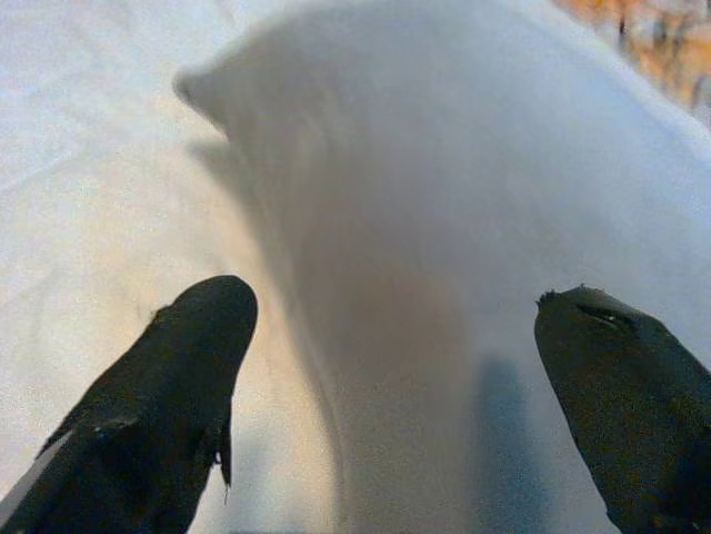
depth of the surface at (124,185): 353 mm.
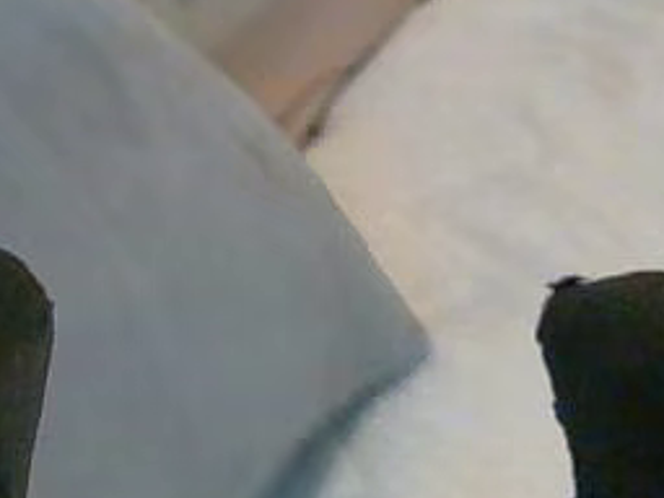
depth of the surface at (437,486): 375 mm.
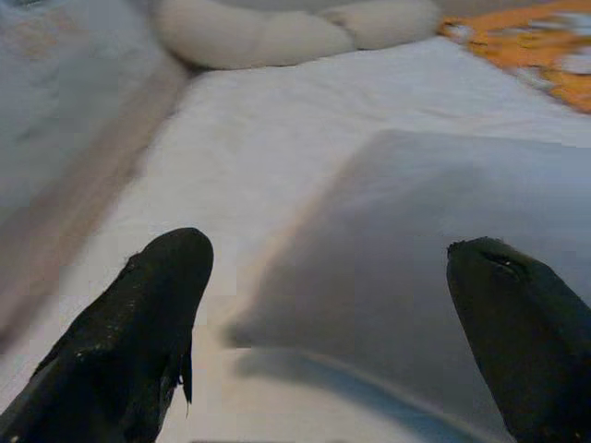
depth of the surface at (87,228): 507 mm.
